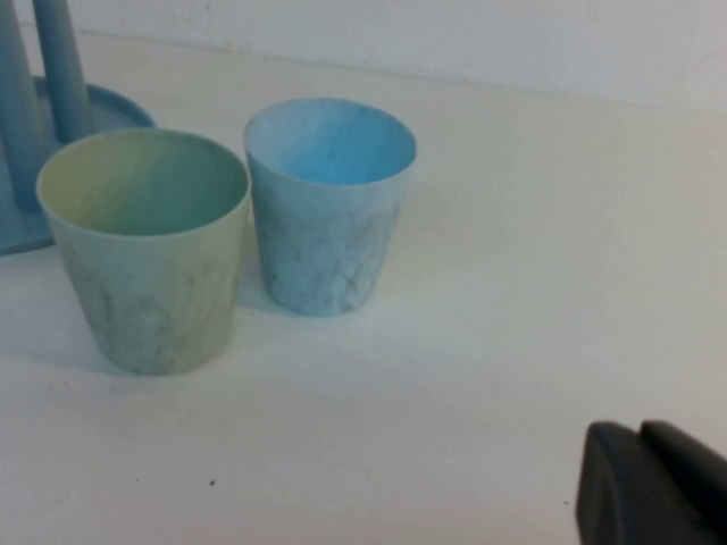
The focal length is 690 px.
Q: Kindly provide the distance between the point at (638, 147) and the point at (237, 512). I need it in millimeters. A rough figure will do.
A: 416 mm
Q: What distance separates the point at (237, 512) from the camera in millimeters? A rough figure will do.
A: 269 mm
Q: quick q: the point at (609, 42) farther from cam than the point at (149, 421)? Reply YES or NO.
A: YES
